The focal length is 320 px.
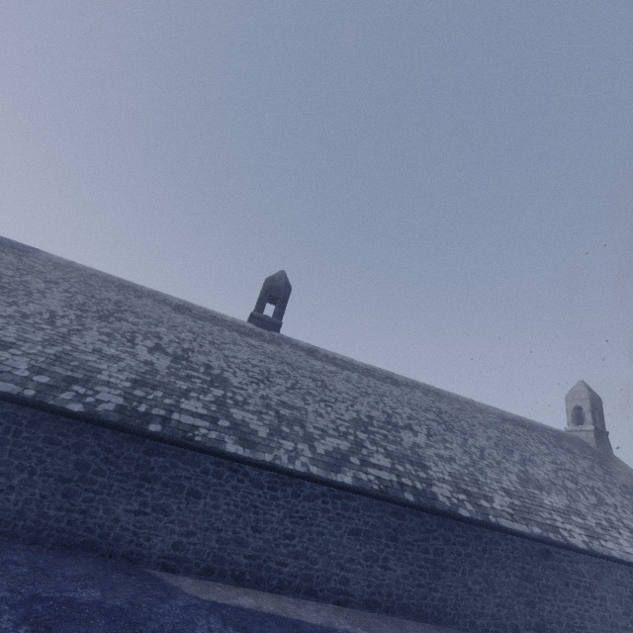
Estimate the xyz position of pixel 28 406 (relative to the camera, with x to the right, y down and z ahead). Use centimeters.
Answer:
(-727, 228, 798)

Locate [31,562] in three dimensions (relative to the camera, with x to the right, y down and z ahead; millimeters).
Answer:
(-5878, 5063, 6520)

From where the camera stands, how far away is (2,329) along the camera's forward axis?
9695mm

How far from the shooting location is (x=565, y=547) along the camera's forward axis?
35.6 ft

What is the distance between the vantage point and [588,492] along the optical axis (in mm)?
14812

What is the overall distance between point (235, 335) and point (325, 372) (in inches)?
192

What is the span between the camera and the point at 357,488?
9.49 m

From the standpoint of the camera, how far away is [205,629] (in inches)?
231

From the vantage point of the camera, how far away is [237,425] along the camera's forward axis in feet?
32.5

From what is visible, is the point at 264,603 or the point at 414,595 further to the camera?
the point at 414,595

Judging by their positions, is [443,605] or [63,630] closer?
[63,630]

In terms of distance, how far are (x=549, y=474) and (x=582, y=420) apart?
35.0 feet

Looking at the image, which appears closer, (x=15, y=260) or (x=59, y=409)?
(x=59, y=409)

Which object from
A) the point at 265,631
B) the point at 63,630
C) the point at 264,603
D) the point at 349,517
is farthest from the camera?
the point at 349,517

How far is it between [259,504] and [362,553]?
333cm

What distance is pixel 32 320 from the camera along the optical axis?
34.7ft

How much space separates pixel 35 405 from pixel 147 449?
2922 millimetres

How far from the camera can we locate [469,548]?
10.0m

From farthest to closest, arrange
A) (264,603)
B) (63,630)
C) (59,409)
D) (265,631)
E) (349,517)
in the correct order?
(349,517)
(59,409)
(264,603)
(265,631)
(63,630)

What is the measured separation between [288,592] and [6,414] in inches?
333

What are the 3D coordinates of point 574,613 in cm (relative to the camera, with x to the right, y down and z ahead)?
(840, 968, 1031)

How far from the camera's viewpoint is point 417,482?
1081 centimetres

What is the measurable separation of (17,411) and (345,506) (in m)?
9.09
